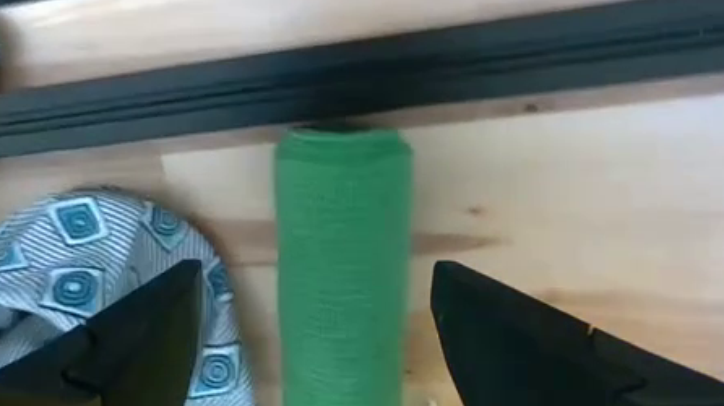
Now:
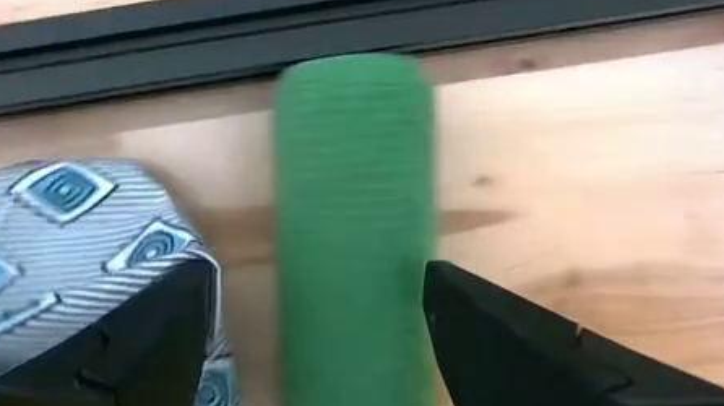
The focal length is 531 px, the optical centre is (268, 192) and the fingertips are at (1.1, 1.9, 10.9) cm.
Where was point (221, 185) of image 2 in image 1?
[240, 200]
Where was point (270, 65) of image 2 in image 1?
[277, 122]
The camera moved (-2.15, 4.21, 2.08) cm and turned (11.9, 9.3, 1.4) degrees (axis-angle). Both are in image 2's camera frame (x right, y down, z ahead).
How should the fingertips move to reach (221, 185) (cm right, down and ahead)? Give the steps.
In image 1: (240, 200)
Lens distortion: small
With the camera's turn undone = (240, 200) rotated by (-11.9, -9.3, -1.4) degrees = (151, 316)
Parallax in y = 316 - 185 = 131 px
Pixels from centre = 316 - 192 = 124 px
Depth = (focal length * move down - pixels from centre * move ahead) / parallax = (531 * 4.21 - 124 * 2.08) / 131 = (2235.51 - 257.92) / 131 = 1977.59 / 131 = 15.1 cm
Right of the camera = (x - centre x) * depth / focal length = (221 - 268) * 15.1 / 531 = -1.3 cm
Down from the camera = (y - centre y) * depth / focal length = (185 - 192) * 15.1 / 531 = -0.2 cm
Offset = (right, down, depth) - fingertips = (-1.3, -0.2, 15.1) - (1.1, 1.9, 10.9) = (-2.4, -2.1, 4.2) cm
Between the fingers? no
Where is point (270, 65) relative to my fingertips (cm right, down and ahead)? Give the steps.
In image 1: (277, 122)
Lens distortion: small
With the camera's turn undone = (277, 122) rotated by (-11.9, -9.3, -1.4) degrees = (190, 234)
Parallax in y = 234 - 65 = 169 px
Pixels from centre = 234 - 192 = 42 px
Depth = (focal length * move down - pixels from centre * move ahead) / parallax = (531 * 4.21 - 42 * 2.08) / 169 = (2235.51 - 87.36) / 169 = 2148.15 / 169 = 12.7 cm
Right of the camera = (x - centre x) * depth / focal length = (270 - 268) * 12.7 / 531 = 0.0 cm
Down from the camera = (y - centre y) * depth / focal length = (65 - 192) * 12.7 / 531 = -3.0 cm
Offset = (right, down, depth) - fingertips = (0.0, -3.0, 12.7) - (1.1, 1.9, 10.9) = (-1.1, -4.9, 1.8) cm
Between the fingers? no
